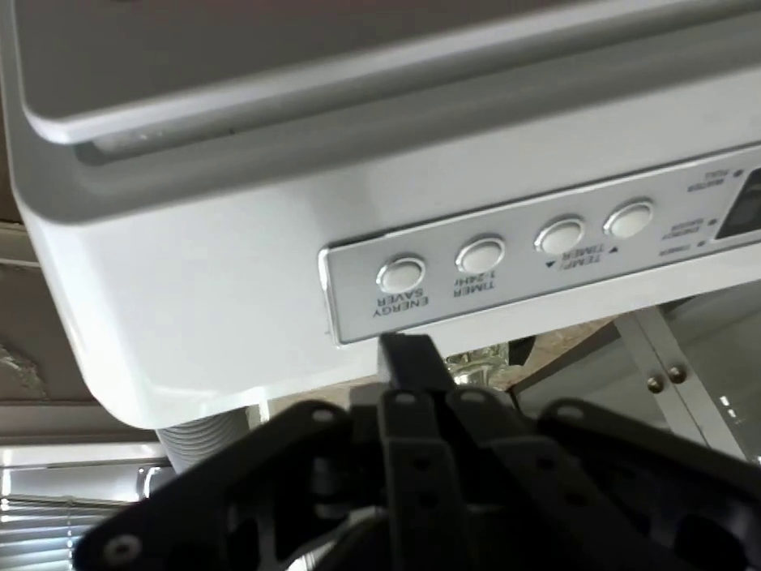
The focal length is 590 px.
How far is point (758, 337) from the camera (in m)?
1.483
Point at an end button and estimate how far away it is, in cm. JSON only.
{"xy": [402, 276], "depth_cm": 18.3}
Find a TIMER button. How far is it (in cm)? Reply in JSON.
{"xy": [480, 256], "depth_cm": 18.3}
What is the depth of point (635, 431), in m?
0.114
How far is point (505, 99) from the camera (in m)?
0.155
